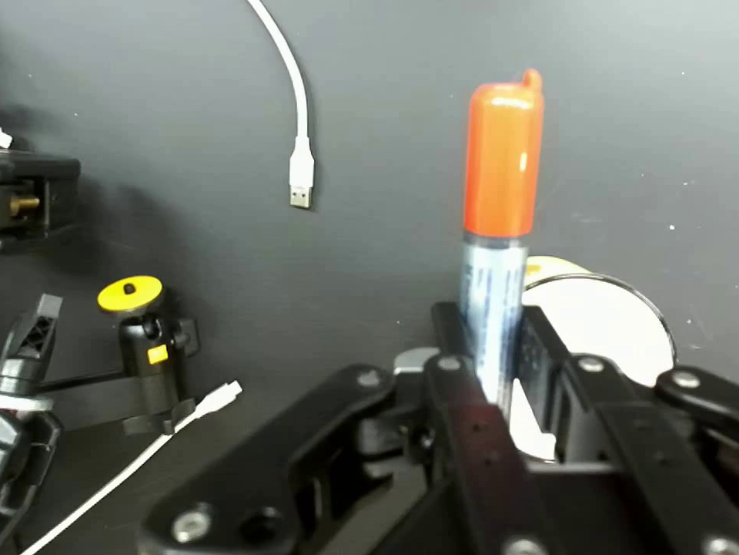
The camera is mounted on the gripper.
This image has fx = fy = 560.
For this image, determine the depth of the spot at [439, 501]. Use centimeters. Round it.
~9 centimeters.
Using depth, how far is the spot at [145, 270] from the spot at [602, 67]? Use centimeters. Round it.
~30 centimeters.
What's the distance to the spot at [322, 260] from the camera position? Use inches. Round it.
~14 inches.
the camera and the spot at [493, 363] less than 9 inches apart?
Yep.
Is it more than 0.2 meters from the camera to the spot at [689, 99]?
Yep.
